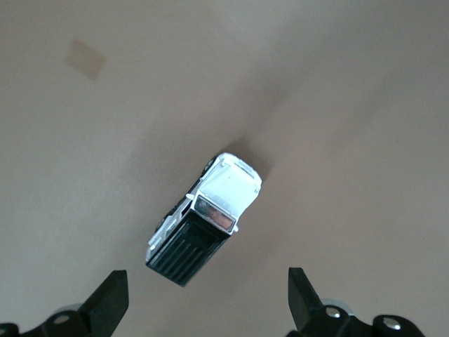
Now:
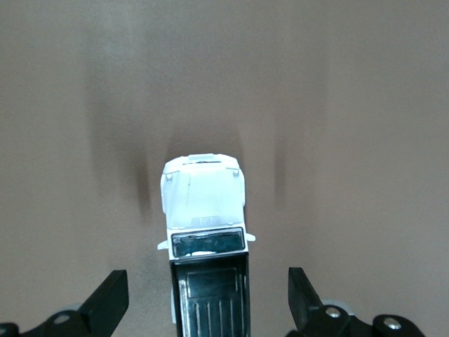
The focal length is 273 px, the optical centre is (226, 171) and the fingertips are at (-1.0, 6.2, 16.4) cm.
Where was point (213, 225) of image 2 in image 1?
[222, 207]
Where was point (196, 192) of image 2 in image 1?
[229, 184]
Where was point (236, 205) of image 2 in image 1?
[242, 207]
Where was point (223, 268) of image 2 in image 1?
[212, 233]
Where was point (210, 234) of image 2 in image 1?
[217, 210]
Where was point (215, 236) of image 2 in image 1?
[219, 214]
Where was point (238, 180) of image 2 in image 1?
[254, 195]
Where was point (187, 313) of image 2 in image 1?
[174, 240]
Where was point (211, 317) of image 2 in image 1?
[184, 252]
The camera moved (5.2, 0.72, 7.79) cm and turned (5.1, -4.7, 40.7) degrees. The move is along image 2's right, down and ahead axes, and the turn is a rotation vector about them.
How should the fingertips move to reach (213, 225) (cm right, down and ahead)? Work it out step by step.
Same point in image 1: (222, 207)
Lens distortion: small
Without the rotation = (222, 207) rotated by (-5.1, 4.7, -40.7) degrees = (276, 216)
Parallax in x = 276 - 213 = 63 px
Pixels from centre = 276 - 226 = 50 px
Depth = (focal length * move right - pixels from centre * move ahead) / parallax = (273 * 5.2 - 50 * 7.79) / 63 = (1419.6 - 389.5) / 63 = 1030.1 / 63 = 16.4 cm
Right of the camera = (x - centre x) * depth / focal length = (213 - 226) * 16.4 / 273 = -0.8 cm
Down from the camera = (y - centre y) * depth / focal length = (225 - 171) * 16.4 / 273 = 3.2 cm
Offset = (right, down, depth) - fingertips = (-0.8, 3.2, 16.4) - (-1.0, 6.2, 16.4) = (0.2, -3.0, 0.0) cm
Would the fingertips close on that exact spot? no
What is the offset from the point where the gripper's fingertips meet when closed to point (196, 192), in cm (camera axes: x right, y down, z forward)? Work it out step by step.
Same point in image 1: (229, 184)
Lens distortion: small
Without the rotation = (229, 184) rotated by (-5.1, 4.7, -40.7) degrees = (266, 194)
Parallax in x = 266 - 196 = 70 px
Pixels from centre = 266 - 226 = 40 px
Depth = (focal length * move right - pixels from centre * move ahead) / parallax = (273 * 5.2 - 40 * 7.79) / 70 = (1419.6 - 311.6) / 70 = 1108 / 70 = 15.8 cm
Right of the camera = (x - centre x) * depth / focal length = (196 - 226) * 15.8 / 273 = -1.7 cm
Down from the camera = (y - centre y) * depth / focal length = (192 - 171) * 15.8 / 273 = 1.2 cm
Offset = (right, down, depth) - fingertips = (-1.7, 1.2, 15.8) - (-1.0, 6.2, 16.4) = (-0.7, -5.0, -0.6) cm
Would the fingertips close on that exact spot? no
